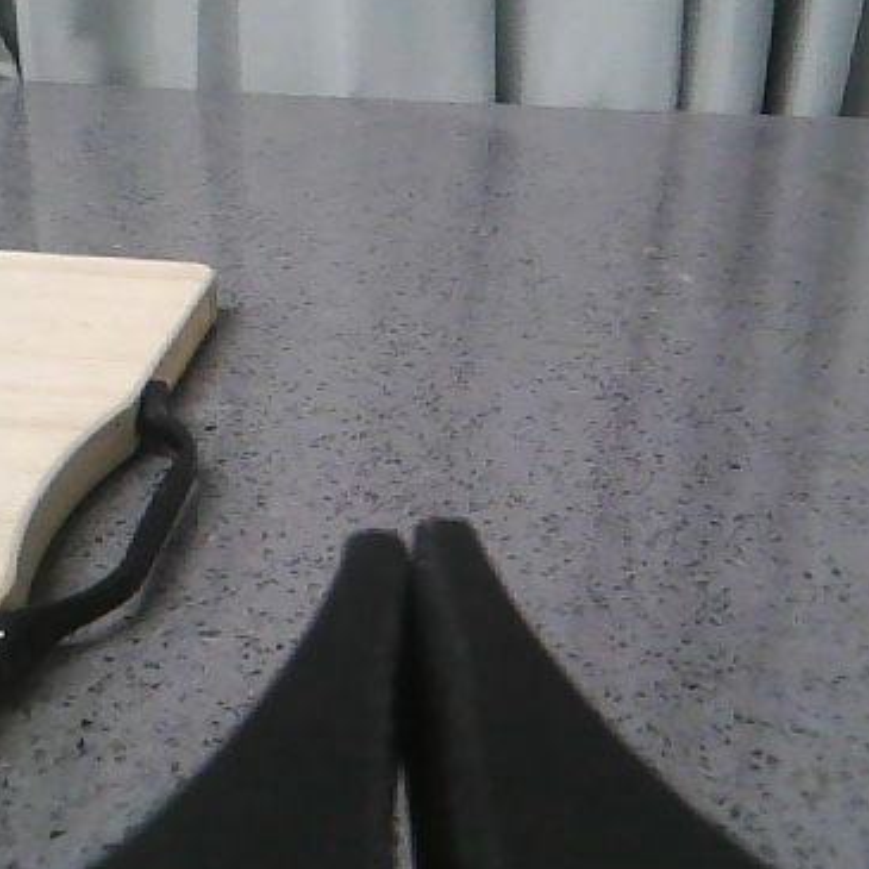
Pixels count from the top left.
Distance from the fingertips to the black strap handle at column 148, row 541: 16.2 centimetres.
